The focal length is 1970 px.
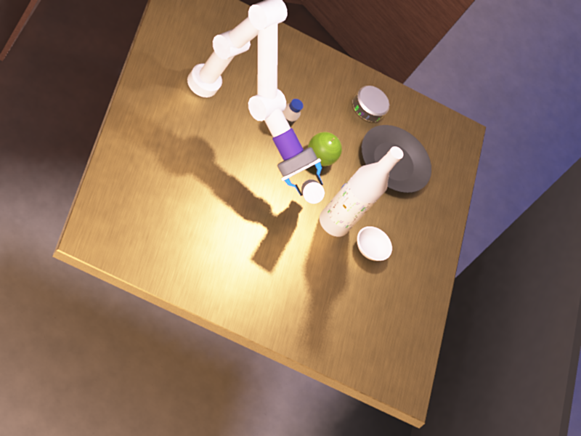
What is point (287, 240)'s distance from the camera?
439.6 centimetres

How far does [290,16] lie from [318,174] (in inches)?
56.17

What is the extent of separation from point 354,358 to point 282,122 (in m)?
0.54

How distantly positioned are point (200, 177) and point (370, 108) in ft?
1.68

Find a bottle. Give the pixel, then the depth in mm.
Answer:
(358, 195), 4339 mm

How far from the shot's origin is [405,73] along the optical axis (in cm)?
562.1

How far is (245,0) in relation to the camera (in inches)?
222.73

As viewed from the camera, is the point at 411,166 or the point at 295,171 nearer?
the point at 295,171

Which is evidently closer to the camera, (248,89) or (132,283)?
(132,283)

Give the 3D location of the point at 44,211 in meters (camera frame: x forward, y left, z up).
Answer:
(4.972, 0.620, 0.016)

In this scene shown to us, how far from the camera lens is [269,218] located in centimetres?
440.5

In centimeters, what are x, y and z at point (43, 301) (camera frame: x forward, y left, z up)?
(483.5, 60.6, -20.4)

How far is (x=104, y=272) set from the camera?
413.6 cm

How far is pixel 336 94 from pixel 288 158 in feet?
1.31

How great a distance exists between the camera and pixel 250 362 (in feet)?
16.46

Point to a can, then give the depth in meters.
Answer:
(370, 103), 4.676 meters

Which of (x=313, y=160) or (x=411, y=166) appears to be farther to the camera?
(x=411, y=166)

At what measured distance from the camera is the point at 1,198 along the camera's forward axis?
4.94 metres

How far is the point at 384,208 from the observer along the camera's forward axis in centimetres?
457.3
